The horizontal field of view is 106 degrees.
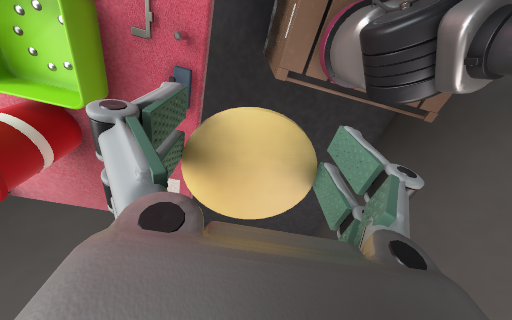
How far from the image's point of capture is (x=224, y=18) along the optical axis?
113.5 cm

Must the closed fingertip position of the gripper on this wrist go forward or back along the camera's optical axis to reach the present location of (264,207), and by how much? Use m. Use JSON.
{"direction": "forward", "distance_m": 0.032}

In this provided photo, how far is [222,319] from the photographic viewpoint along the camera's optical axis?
26 millimetres

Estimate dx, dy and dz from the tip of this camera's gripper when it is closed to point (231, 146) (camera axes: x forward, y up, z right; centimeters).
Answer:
(0.0, -0.1, -1.8)

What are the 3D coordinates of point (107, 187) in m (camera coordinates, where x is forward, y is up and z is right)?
(0.082, -0.012, -0.063)

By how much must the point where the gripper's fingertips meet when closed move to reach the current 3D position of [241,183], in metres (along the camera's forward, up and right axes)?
(0.017, -0.027, -0.013)

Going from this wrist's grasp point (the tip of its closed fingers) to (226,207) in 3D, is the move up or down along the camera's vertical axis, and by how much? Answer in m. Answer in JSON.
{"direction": "down", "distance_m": 0.049}

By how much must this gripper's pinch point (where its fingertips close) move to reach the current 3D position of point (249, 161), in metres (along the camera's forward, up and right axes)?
(0.006, -0.011, -0.006)

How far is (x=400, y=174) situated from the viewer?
84 mm

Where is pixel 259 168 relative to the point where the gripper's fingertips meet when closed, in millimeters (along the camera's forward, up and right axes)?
(10, -16, 1)

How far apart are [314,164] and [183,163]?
3.66 inches

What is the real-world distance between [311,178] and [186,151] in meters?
0.09

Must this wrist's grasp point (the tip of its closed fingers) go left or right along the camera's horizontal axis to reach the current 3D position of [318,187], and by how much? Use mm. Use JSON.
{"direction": "right", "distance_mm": 44}

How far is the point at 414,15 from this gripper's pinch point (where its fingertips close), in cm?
29.2

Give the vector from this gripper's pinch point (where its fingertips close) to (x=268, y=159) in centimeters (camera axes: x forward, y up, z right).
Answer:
(0.6, -0.9, 0.7)

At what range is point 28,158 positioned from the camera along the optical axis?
0.51 metres

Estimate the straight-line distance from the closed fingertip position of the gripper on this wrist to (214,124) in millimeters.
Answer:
31

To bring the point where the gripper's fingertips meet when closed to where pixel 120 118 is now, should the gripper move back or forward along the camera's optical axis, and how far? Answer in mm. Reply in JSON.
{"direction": "back", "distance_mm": 63}

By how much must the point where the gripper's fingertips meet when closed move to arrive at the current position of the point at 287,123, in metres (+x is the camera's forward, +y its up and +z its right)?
(-0.008, 0.013, 0.018)

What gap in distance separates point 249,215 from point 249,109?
9.2 centimetres
